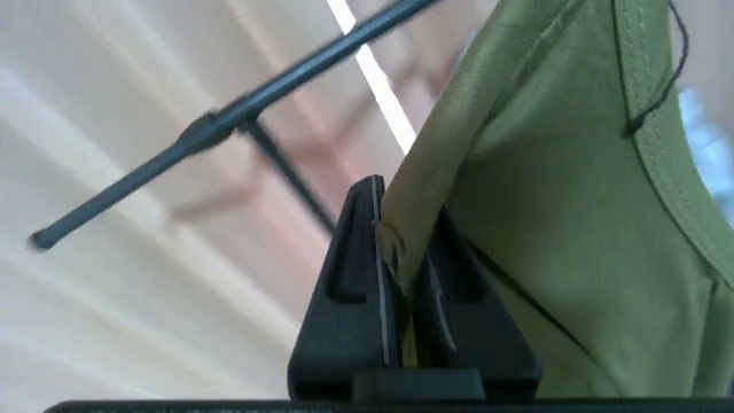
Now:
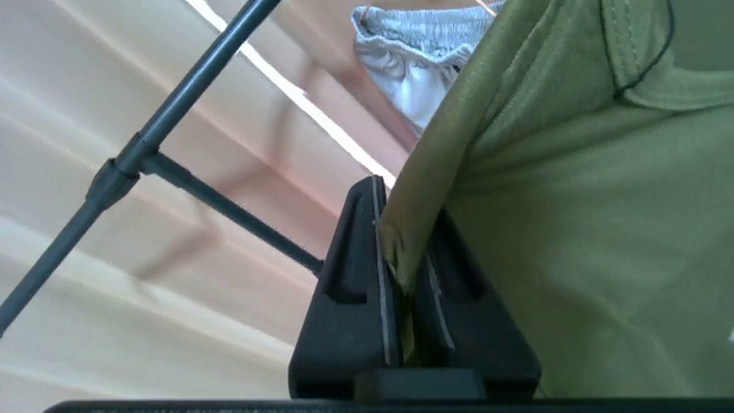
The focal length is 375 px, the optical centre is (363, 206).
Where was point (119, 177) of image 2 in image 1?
[217, 130]
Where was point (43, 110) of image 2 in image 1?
[151, 38]
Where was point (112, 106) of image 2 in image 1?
[215, 52]
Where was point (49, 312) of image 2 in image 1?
[90, 227]
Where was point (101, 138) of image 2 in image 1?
[194, 80]
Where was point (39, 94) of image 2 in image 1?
[153, 22]
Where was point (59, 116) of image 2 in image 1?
[163, 48]
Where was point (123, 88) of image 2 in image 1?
[231, 39]
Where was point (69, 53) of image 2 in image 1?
out of view
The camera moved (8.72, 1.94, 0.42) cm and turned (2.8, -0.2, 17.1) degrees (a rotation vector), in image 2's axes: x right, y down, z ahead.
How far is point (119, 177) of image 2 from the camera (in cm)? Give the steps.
In image 1: (217, 130)
Lens distortion: small
With the camera's turn undone = (217, 130) rotated by (-2.8, 0.2, -17.1) degrees = (206, 194)
Parallax in x = 206 - 119 = 87 px
Pixels from centre = 206 - 363 = -157 px
Depth = (focal length · move right - pixels from centre · move ahead) / parallax = (375 · 8.72 - (-157) · 0.42) / 87 = (3270 - (-65.94)) / 87 = 3335.94 / 87 = 38.3 cm
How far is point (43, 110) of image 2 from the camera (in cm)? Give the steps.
In image 1: (151, 38)
Lens distortion: small
With the camera's turn undone = (151, 38) rotated by (-2.8, 0.2, -17.1) degrees = (120, 127)
Parallax in x = 120 - 43 = 77 px
Pixels from centre = 120 - 363 = -243 px
Depth = (focal length · move right - pixels from centre · move ahead) / parallax = (375 · 8.72 - (-243) · 0.42) / 77 = (3270 - (-102.06)) / 77 = 3372.06 / 77 = 43.8 cm
